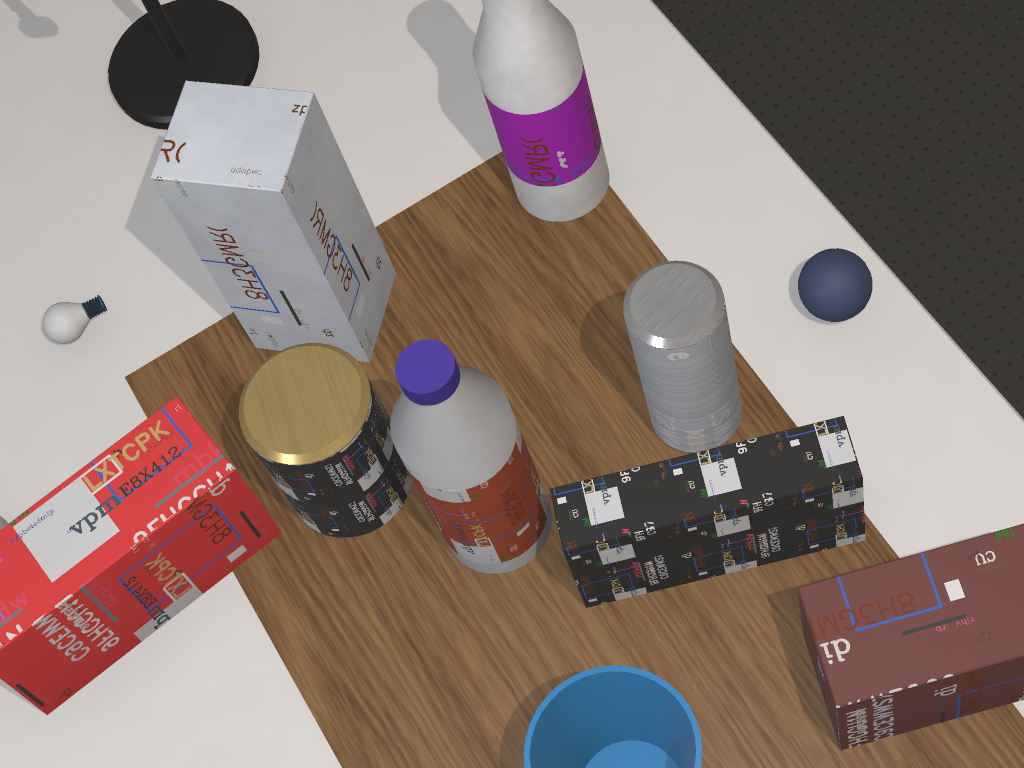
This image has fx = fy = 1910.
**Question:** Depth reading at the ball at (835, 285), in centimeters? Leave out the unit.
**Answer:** 108.8

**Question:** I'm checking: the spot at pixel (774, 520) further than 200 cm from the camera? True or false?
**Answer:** false

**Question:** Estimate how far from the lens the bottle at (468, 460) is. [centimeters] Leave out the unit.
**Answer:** 96.4

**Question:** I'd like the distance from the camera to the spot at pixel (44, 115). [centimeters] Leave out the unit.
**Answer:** 130.3

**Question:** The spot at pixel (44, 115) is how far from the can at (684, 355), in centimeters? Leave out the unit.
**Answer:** 54.1

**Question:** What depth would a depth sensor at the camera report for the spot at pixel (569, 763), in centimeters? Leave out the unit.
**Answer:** 100.3

